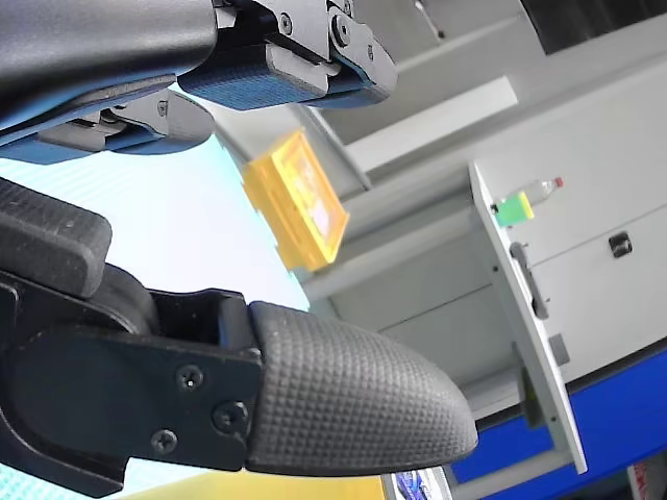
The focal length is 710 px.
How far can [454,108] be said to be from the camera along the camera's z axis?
2.575 meters

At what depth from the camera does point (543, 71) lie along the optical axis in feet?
8.007

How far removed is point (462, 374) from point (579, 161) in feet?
2.947

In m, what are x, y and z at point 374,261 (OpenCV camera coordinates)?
(0.211, -0.055, 1.688)

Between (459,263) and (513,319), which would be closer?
(513,319)

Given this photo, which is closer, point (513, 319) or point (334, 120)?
point (513, 319)

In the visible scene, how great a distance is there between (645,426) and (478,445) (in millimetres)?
728

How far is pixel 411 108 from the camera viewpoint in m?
2.610

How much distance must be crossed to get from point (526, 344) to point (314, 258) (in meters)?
0.580

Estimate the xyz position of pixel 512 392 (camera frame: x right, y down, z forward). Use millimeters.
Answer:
(843, 400, 2494)

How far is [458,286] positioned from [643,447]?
1096 millimetres

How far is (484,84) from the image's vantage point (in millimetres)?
2523

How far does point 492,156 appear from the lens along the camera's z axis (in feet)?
7.564

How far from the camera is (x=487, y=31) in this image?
2315 millimetres

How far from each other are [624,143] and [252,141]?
4.313ft

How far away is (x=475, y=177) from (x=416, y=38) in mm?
862

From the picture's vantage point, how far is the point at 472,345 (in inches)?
97.88

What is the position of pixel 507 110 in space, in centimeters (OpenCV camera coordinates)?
(85.6, -67.5, 254.3)

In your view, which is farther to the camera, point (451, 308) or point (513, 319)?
point (451, 308)

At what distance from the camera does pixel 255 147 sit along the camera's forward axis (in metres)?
2.288

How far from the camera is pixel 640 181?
219.4 cm
